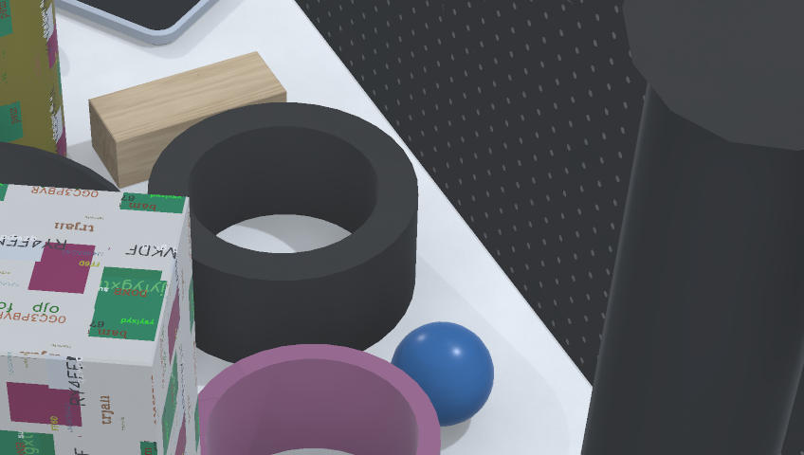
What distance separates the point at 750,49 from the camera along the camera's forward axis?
0.528 m

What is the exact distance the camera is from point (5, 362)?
0.735m

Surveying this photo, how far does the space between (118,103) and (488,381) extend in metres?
0.220

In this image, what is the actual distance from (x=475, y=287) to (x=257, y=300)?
10.5 cm

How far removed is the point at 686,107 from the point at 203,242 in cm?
45.6

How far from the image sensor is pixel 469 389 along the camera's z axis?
37.35 inches

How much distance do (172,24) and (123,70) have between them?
0.032 metres

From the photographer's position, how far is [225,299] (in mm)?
973

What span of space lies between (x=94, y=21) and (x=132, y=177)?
114 millimetres

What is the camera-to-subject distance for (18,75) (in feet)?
3.327

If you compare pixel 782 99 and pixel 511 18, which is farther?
pixel 511 18

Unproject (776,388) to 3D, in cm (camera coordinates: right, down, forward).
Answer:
(9.1, 3.9, 61.9)

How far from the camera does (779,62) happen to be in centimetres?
52.9

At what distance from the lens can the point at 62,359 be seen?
0.732 meters

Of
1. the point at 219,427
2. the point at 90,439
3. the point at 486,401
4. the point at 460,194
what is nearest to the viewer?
the point at 90,439

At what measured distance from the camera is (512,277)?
1.787 metres

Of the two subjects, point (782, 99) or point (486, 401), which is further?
point (486, 401)

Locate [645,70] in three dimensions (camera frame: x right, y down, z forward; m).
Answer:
(0.051, -0.033, 0.537)

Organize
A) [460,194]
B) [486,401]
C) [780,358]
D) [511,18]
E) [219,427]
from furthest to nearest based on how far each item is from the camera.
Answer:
[460,194]
[511,18]
[486,401]
[219,427]
[780,358]

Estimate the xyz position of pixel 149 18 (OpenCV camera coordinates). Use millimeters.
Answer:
(-114, -94, 1144)

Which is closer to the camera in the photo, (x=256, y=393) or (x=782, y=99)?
(x=782, y=99)

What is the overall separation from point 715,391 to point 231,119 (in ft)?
1.482

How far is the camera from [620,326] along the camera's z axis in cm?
61.9
